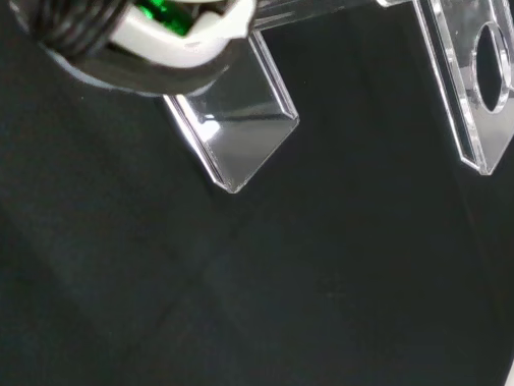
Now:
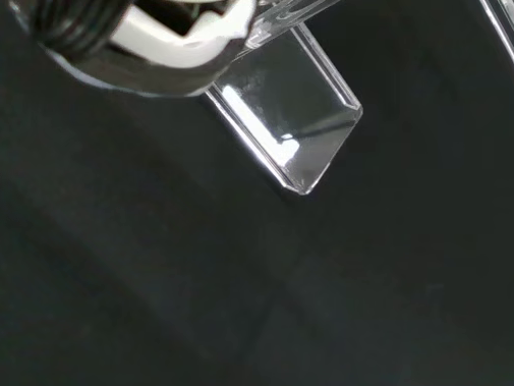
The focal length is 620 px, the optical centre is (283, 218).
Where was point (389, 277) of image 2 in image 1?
[297, 282]
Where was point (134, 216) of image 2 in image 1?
[63, 190]
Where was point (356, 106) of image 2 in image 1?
[294, 115]
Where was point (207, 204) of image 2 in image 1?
[137, 188]
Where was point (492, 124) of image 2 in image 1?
[410, 152]
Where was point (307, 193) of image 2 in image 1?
[236, 192]
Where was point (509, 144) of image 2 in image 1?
[422, 172]
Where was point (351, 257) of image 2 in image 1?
[266, 258]
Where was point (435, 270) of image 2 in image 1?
[338, 280]
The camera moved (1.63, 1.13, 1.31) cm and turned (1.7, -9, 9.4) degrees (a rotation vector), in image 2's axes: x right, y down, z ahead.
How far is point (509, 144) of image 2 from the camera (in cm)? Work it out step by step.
Same point in image 1: (422, 172)
Lens distortion: small
With the camera's turn undone = (422, 172) rotated by (-1.7, 9, -9.4) degrees = (519, 157)
Disparity in y = 157 - 144 = 13 px
Pixels from centre = 157 - 218 = -61 px
Depth = (focal length × move down - pixels from centre × move ahead) / disparity = (620 × 1.13 - (-61) × 1.31) / 13 = (700.6 - (-79.91)) / 13 = 780.51 / 13 = 60.0 cm
